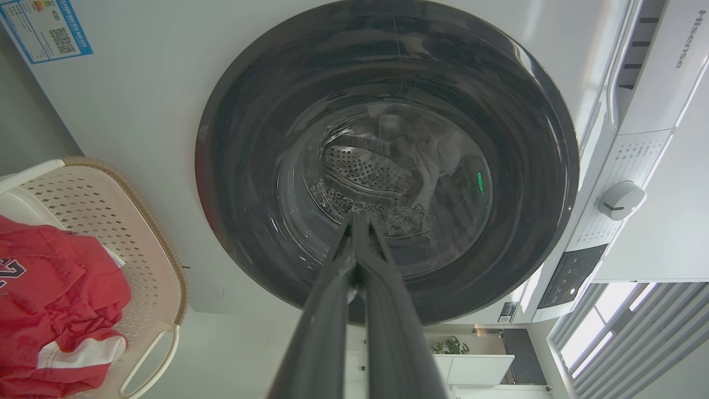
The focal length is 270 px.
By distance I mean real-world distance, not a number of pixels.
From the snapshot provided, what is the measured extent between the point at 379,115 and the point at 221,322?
73.6 cm

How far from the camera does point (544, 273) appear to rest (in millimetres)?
379

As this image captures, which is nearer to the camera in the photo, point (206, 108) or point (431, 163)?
point (206, 108)

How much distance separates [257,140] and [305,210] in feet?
0.462

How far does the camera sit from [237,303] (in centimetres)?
53.0

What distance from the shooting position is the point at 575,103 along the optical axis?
26.6cm

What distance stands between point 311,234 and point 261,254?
3.10 inches

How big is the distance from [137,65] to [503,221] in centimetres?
45.8

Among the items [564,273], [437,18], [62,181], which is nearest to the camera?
[437,18]

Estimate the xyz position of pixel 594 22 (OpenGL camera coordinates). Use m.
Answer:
(0.214, 0.153, -0.228)

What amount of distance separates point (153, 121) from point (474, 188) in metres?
0.400

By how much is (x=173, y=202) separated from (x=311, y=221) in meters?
0.199

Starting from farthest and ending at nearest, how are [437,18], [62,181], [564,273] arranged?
[564,273] → [62,181] → [437,18]

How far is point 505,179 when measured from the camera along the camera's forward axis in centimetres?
31.5

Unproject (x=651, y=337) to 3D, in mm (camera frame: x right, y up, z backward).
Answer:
(1632, -794, -1372)

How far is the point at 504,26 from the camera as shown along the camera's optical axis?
0.784 feet

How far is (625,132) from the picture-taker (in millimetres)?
255

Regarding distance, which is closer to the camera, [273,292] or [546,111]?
[546,111]

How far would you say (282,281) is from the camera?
42.4cm

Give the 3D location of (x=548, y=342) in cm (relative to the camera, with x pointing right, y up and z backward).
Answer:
(168.5, -130.9, -228.8)

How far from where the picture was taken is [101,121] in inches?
12.45

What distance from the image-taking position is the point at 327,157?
14.62 inches
